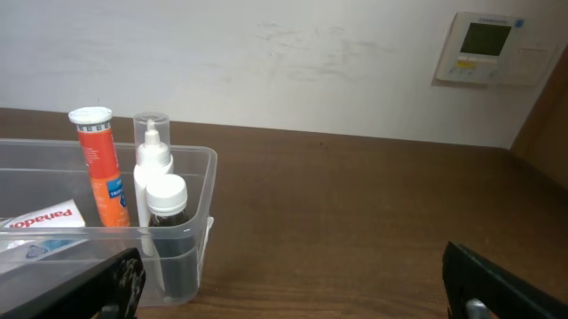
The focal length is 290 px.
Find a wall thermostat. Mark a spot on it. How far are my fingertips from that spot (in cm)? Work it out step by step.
Where the fingertips would meet: pixel (280, 264), depth ≈ 9.5 cm
Wall thermostat: pixel (484, 38), depth ≈ 53.1 cm
Forward = object depth - fingertip depth = 53.1 - 9.5 = 43.6 cm
Right of the fingertips ≈ 37.8 cm
Down from the fingertips ≈ -25.9 cm
Total distance = √(forward² + right² + down²) = √(43.6² + 37.8² + (-25.9)²) = 63.3 cm
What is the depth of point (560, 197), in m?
0.485
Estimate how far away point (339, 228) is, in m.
0.363
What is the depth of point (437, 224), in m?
0.388
